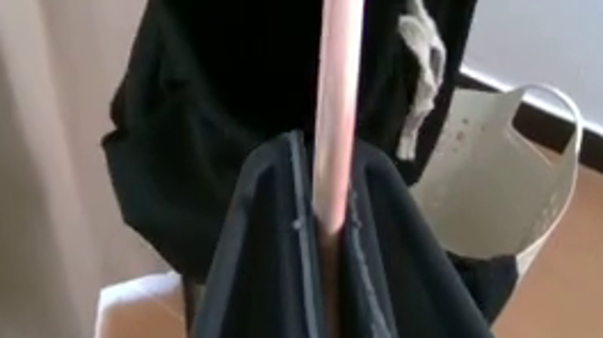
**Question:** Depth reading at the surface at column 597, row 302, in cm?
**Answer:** About 141cm from the camera.

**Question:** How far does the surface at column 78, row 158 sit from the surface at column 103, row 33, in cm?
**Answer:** approx 18cm

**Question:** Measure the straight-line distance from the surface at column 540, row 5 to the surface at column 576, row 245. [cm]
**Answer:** Around 51cm, point to point.

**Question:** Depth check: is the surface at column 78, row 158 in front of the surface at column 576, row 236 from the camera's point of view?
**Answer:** yes

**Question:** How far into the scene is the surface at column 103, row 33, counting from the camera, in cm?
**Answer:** Roughly 85cm from the viewpoint.

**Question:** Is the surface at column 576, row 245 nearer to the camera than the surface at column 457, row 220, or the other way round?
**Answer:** The surface at column 457, row 220.

